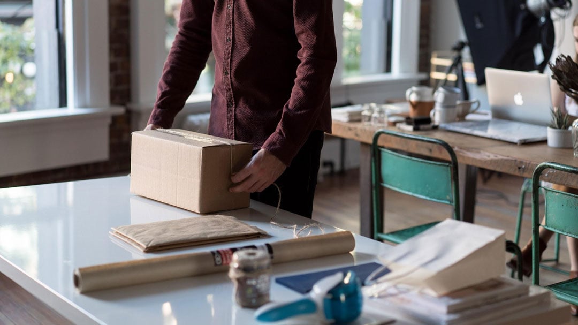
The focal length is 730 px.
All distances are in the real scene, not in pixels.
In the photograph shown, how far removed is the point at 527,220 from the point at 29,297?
9.48 ft

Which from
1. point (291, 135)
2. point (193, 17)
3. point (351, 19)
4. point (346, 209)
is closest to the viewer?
point (291, 135)

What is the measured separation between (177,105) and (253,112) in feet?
1.08

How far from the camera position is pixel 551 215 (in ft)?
7.18

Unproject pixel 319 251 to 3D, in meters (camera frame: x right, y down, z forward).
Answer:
(0.06, 0.18, 1.46)

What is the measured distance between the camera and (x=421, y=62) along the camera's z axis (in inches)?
247

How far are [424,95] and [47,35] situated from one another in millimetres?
2100

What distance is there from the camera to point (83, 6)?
4004mm

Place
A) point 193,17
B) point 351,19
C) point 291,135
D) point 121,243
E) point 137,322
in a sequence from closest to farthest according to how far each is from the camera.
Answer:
point 137,322 → point 121,243 → point 291,135 → point 193,17 → point 351,19

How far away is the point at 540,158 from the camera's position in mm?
2504

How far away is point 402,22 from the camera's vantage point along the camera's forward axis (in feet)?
19.2

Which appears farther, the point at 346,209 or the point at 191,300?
the point at 346,209

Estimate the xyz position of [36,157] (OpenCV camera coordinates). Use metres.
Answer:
(-1.37, -0.03, 3.98)

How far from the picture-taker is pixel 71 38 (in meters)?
4.02

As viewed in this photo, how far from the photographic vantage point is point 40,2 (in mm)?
3984

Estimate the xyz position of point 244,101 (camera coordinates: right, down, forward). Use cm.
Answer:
(-12, -17, 200)

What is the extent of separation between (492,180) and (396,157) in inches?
121

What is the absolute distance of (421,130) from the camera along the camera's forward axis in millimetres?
3023

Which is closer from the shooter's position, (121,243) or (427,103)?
(121,243)

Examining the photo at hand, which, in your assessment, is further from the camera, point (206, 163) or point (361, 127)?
point (361, 127)

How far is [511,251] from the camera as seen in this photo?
2.45m

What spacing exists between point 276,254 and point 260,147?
0.63m

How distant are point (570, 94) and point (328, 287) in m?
1.78
